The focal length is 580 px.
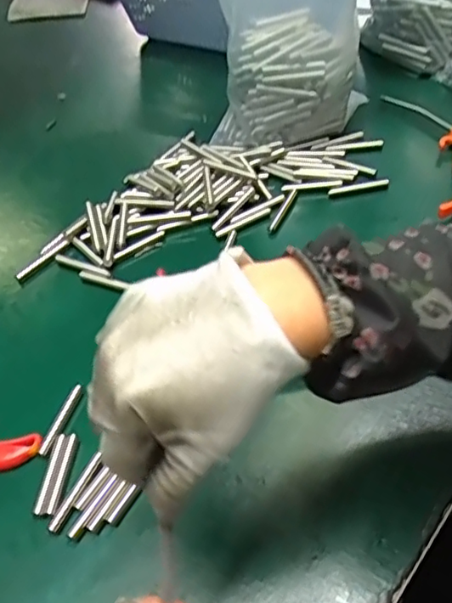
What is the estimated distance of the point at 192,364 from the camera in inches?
9.06

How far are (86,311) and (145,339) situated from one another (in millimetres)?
291

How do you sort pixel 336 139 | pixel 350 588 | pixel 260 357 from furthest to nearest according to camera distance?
pixel 336 139, pixel 350 588, pixel 260 357

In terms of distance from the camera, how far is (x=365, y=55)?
0.765 meters

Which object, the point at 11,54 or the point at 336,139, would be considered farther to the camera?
the point at 11,54

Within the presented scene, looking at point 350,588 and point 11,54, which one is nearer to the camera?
point 350,588

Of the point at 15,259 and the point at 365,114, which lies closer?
the point at 15,259

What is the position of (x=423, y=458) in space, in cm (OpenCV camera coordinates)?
(13.1, 10.4, 36.2)

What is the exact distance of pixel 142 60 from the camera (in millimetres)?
851

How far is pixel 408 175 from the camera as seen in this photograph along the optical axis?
58.5 centimetres

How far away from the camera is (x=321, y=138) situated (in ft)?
2.056

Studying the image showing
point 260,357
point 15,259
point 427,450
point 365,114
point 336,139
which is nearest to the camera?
point 260,357

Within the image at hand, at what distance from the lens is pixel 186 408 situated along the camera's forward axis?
23.1 centimetres

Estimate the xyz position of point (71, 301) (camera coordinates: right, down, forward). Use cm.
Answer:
(-13.4, 0.2, 52.5)

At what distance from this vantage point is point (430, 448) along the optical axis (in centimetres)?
36.1

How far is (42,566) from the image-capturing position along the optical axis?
351 millimetres

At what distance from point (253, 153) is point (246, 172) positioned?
2.9cm

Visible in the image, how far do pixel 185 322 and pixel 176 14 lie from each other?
2.093 feet

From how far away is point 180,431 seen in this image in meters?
0.234

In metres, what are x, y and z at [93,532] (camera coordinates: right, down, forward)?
(-0.084, 0.146, 0.359)

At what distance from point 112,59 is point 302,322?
0.716m

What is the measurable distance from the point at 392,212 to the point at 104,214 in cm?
27.3

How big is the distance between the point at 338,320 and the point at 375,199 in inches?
14.21
